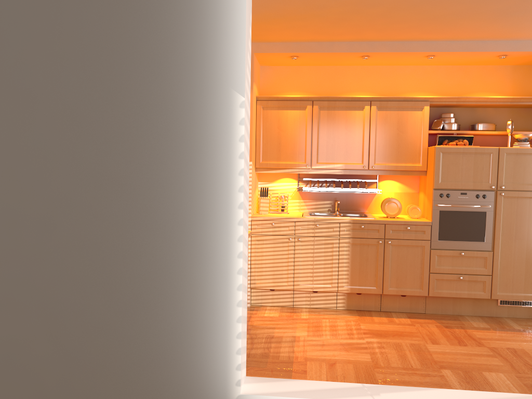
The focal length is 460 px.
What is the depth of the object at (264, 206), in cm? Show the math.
Edge pixels: (264, 197), (264, 214)
True size ≈ 18.7 cm
Size in pixels = 214 - 197 = 17 px
Depth = focal length · true size / size in pixels = 460 · 18.7 / 17 = 506.0 cm
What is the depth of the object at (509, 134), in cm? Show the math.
Edge pixels: (510, 119), (509, 147)
True size ≈ 28.0 cm
Size in pixels = √((510 - 509)² + (147 - 119)²) = 28 px
Depth = focal length · true size / size in pixels = 460 · 28.0 / 28 = 460.0 cm
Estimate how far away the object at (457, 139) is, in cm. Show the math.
Edge pixels: (436, 140), (473, 140)
True size ≈ 37.8 cm
Size in pixels = 473 - 436 = 37 px
Depth = focal length · true size / size in pixels = 460 · 37.8 / 37 = 469.9 cm
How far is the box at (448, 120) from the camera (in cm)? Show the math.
Edge pixels: (439, 119), (455, 119)
True size ≈ 17.8 cm
Size in pixels = 455 - 439 = 16 px
Depth = focal length · true size / size in pixels = 460 · 17.8 / 16 = 511.8 cm
